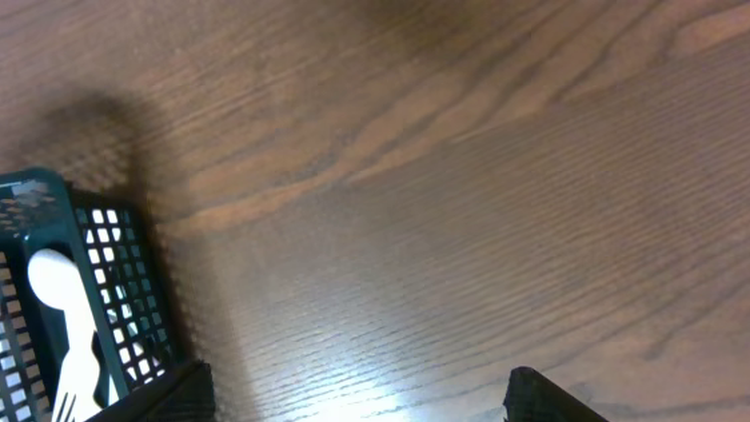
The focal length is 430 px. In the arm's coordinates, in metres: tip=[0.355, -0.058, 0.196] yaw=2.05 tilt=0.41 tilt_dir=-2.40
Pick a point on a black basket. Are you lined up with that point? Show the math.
Black basket: at (6, 215)
Going straight down, the gripper lands at: (391, 280)
Offset right in the image ≈ -0.250 m
Offset up in the image ≈ 0.043 m
Image right, in the arm's axes = (cos(yaw), sin(yaw)) = (cos(2.05), sin(2.05)) = (-0.461, 0.887)
Image up, in the arm's axes = (-sin(yaw), cos(yaw)) = (-0.887, -0.461)
Move = offset right × image right + offset up × image up = -0.250 × (-0.461, 0.887) + 0.043 × (-0.887, -0.461) = (0.077, -0.242) m
Target = tip + move = (0.355, -0.058) + (0.077, -0.242) = (0.432, -0.300) m
Length of the move = √(0.077² + (-0.242)²) = 0.254 m
Lined up (within 0.02 m)? 0.254 ≥ 0.02, so no
